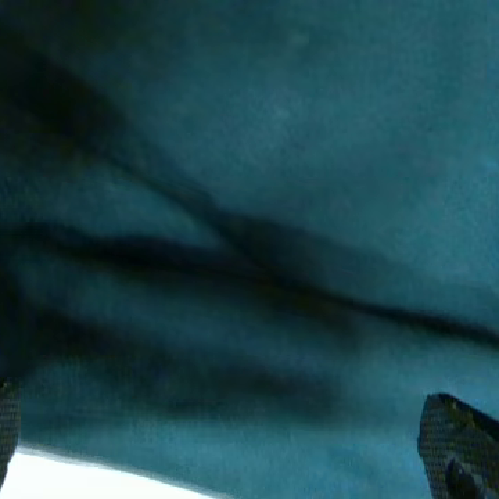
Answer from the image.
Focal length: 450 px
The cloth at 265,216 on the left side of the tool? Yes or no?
no
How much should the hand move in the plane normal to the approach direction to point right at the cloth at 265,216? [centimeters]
1.3 cm right / 2.5 cm up
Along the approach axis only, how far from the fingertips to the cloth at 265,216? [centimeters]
about 4.6 cm
